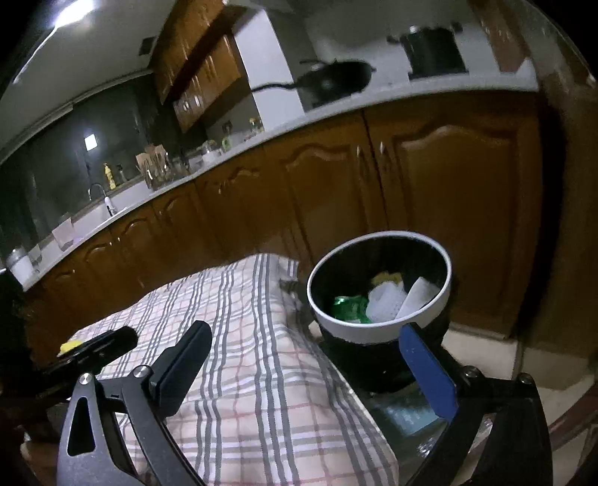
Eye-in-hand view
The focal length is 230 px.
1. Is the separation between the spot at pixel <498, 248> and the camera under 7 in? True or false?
False.
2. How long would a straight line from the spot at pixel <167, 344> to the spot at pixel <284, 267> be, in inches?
12.1
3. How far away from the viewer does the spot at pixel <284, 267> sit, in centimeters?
53.1
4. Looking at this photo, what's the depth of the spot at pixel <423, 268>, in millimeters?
333
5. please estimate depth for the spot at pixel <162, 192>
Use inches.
51.9
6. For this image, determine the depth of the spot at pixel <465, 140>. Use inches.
14.7
